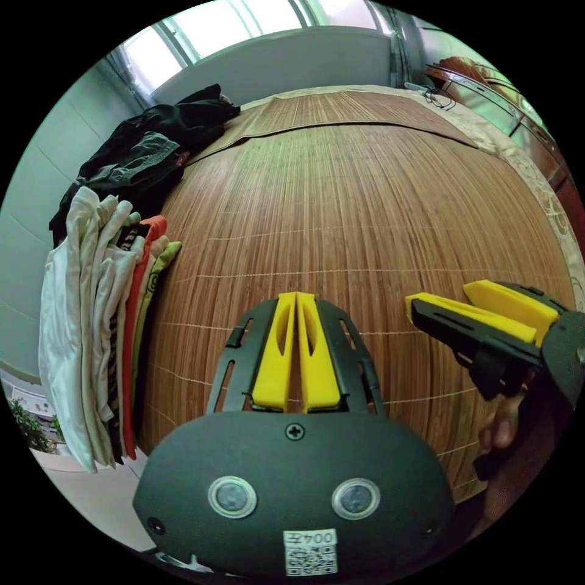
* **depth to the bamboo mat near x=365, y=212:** 26.8 cm
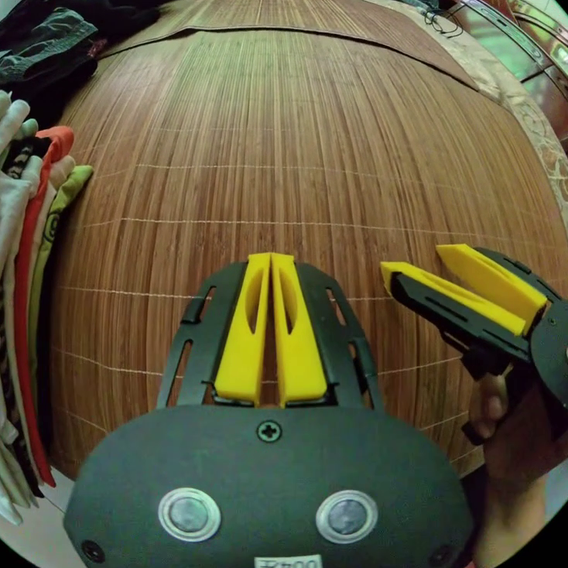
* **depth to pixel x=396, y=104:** 30.5 cm
